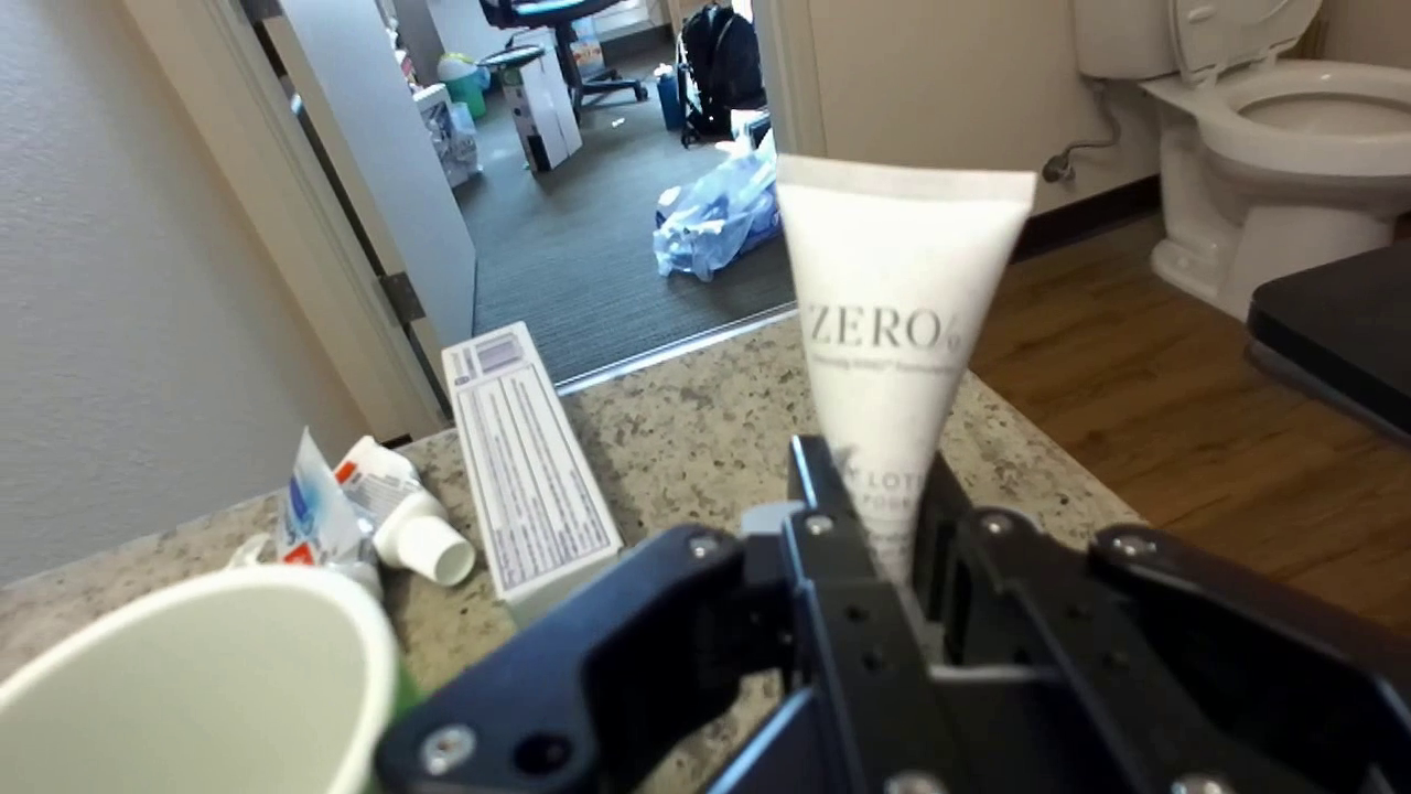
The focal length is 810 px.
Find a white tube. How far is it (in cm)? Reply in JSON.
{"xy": [419, 544], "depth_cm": 24.1}
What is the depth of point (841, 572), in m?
0.110
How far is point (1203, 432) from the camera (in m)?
1.406
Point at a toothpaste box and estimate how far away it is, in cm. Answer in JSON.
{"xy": [551, 536], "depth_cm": 21.3}
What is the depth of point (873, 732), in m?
0.076
